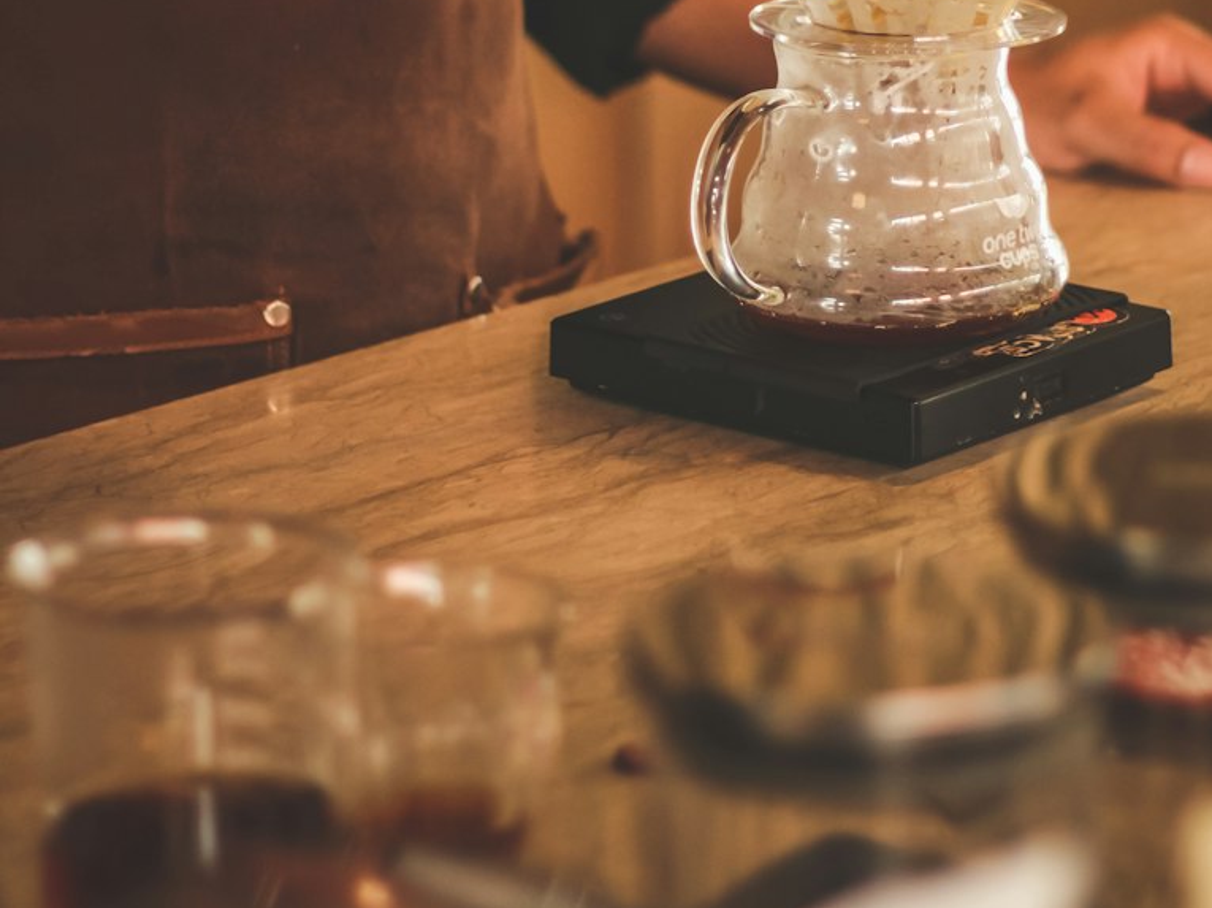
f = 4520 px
Euclidean distance point (x=211, y=30) to point (x=922, y=195) (m): 0.3
distance from point (x=289, y=81) to the black digital scale near (x=856, y=376) (m): 0.3
the black digital scale distance from lens (m): 1.2
point (x=211, y=30) depth (m): 1.5
farther one between point (x=922, y=195) and point (x=289, y=81): point (x=289, y=81)
distance from camera to point (x=487, y=213) (m): 1.6
